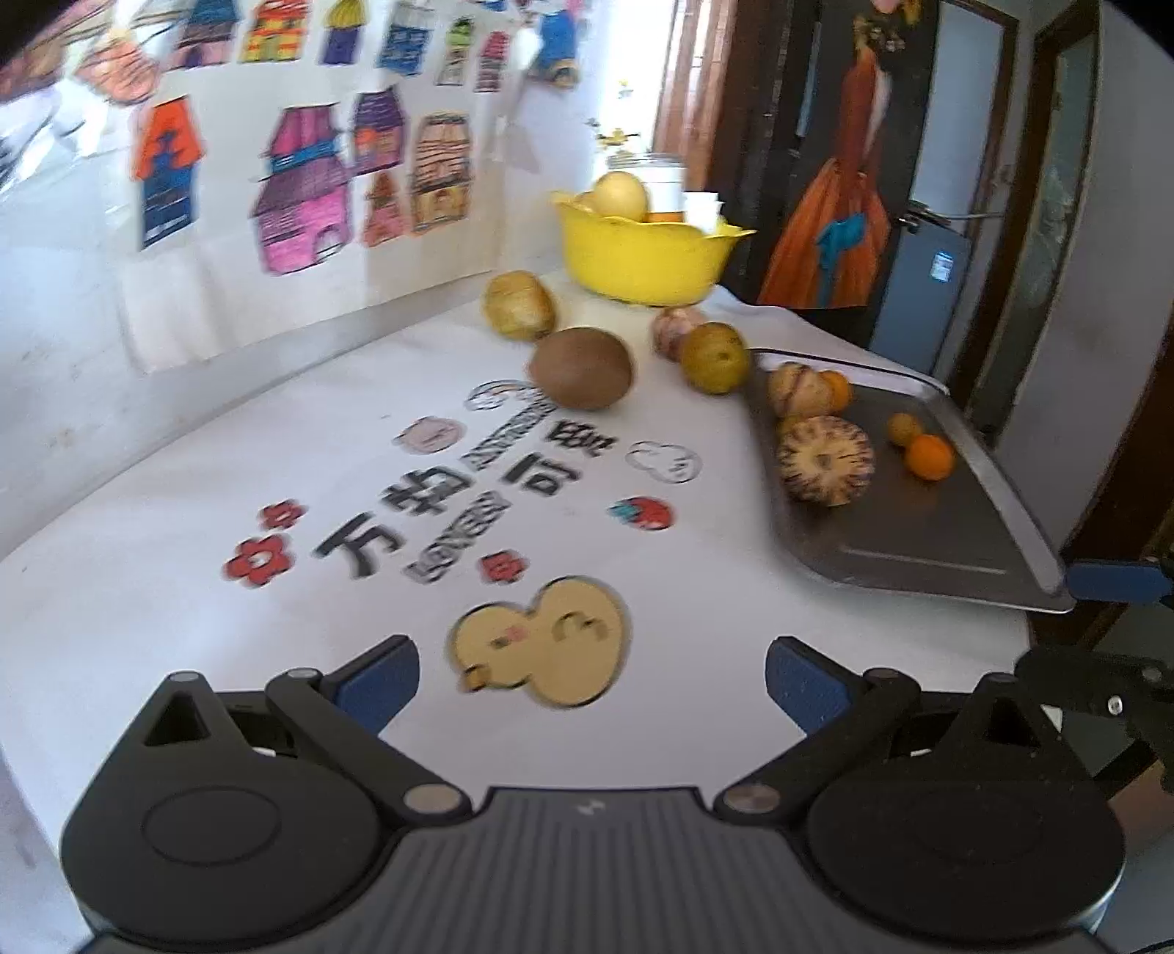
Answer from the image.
Question: Is it true that the small orange located at column 931, row 459 is anywhere but the left half of the image?
Answer: yes

Question: Compared with the left side of the image, does the right side show less or more of the small orange located at column 931, row 459?
Answer: more

